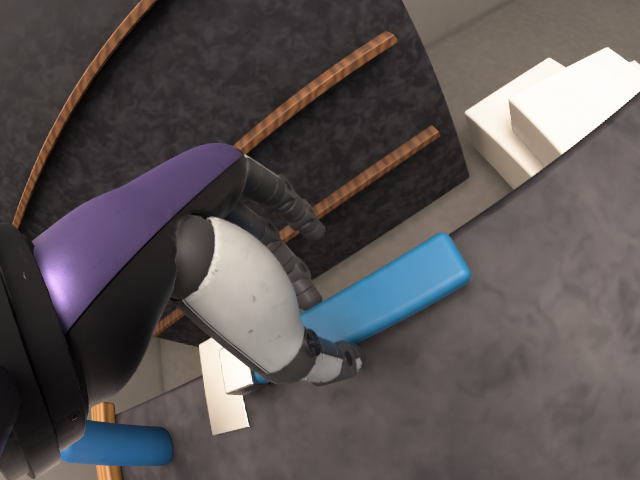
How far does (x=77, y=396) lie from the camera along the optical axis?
6.2 centimetres

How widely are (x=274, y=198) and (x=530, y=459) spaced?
0.303 m

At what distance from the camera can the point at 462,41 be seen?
4.670 feet

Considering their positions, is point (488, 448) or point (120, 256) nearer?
point (120, 256)

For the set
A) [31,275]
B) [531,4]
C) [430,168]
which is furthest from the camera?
[531,4]

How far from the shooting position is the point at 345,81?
681 mm

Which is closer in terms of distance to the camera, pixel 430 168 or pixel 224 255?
pixel 224 255

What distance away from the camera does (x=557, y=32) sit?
1073mm

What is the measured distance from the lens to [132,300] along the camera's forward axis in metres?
0.085

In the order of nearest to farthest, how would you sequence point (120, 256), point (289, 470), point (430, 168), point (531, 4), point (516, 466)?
point (120, 256), point (516, 466), point (289, 470), point (430, 168), point (531, 4)

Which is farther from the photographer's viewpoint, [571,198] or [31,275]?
[571,198]

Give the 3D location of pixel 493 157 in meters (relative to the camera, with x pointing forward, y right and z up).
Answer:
(0.998, 0.645, 0.307)

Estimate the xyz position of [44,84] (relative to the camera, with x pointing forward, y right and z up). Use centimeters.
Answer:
(41.9, -59.8, 33.7)

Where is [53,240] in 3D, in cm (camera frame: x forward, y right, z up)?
(7.3, -8.5, 0.0)

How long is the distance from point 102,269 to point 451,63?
71.98 inches

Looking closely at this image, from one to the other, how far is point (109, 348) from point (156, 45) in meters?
0.644

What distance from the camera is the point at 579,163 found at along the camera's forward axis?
214 mm

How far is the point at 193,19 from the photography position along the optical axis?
1.528 ft

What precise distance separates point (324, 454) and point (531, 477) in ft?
0.609

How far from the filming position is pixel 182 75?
550 millimetres

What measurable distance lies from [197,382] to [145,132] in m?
0.566

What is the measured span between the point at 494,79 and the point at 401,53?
0.926 meters

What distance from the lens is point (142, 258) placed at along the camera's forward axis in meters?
0.093
